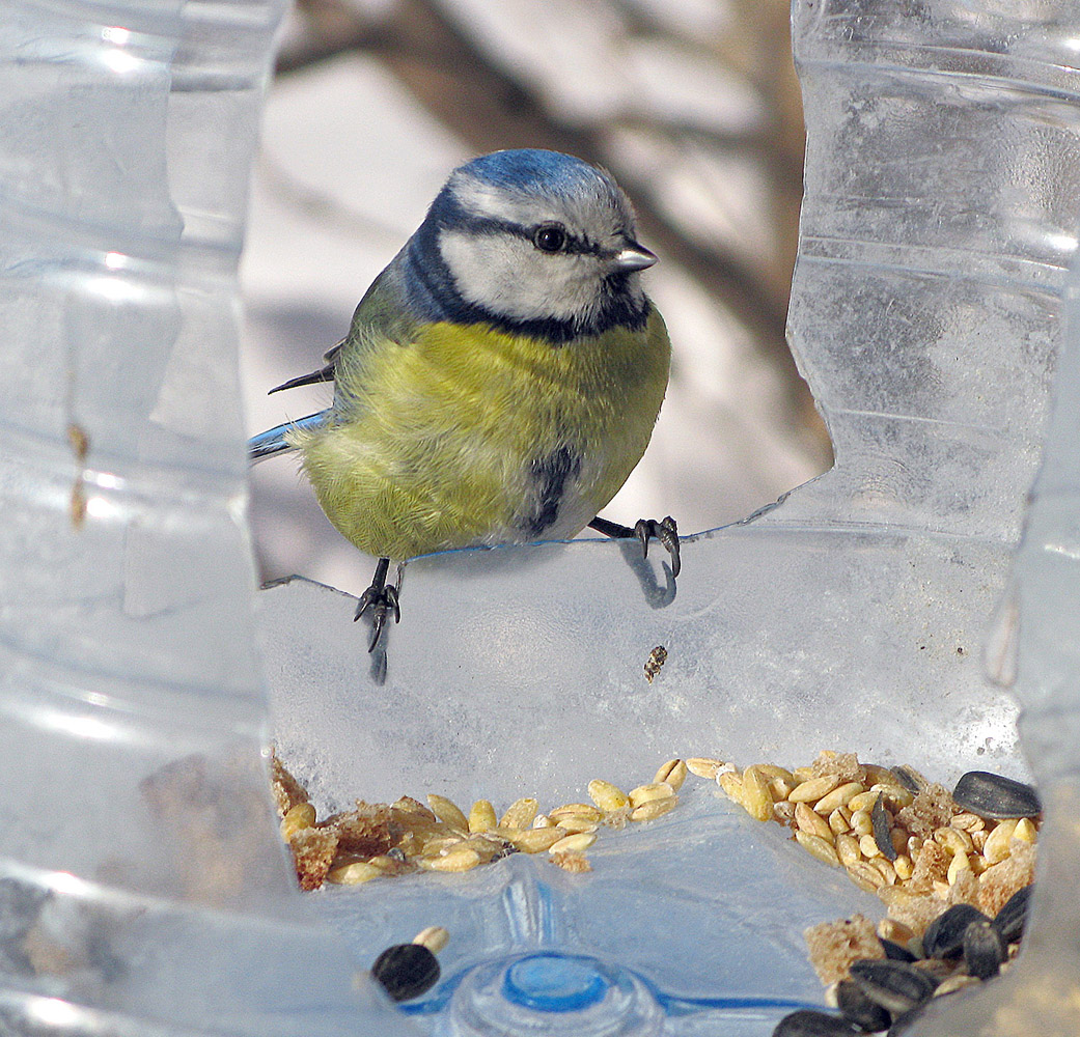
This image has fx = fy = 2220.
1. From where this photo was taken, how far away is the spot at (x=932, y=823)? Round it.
32 cm
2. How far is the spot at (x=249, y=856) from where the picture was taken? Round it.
25 cm
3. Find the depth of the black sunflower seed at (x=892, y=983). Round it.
28 cm
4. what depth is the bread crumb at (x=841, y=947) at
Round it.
29 cm
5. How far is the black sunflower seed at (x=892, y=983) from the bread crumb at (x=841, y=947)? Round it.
1 cm
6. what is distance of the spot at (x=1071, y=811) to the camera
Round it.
24 cm
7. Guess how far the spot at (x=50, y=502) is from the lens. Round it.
25 cm
